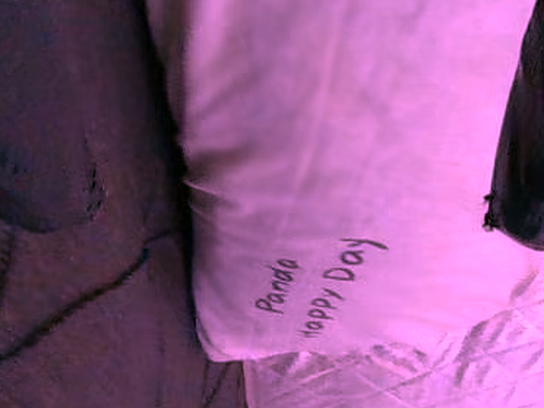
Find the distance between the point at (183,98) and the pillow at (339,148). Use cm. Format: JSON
{"value_cm": 9.5}
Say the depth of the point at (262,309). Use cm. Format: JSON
{"value_cm": 48.8}
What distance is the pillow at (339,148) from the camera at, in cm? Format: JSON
{"value_cm": 33.6}
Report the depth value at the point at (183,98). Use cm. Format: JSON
{"value_cm": 35.7}
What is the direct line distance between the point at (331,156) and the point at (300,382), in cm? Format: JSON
{"value_cm": 65.1}
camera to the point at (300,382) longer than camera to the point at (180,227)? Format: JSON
{"value": true}
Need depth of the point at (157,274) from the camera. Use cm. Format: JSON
{"value_cm": 42.3}
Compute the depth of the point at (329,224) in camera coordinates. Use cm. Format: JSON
{"value_cm": 38.4}
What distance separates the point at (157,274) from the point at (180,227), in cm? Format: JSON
{"value_cm": 6.5}
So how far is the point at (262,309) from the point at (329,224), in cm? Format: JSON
{"value_cm": 13.5}
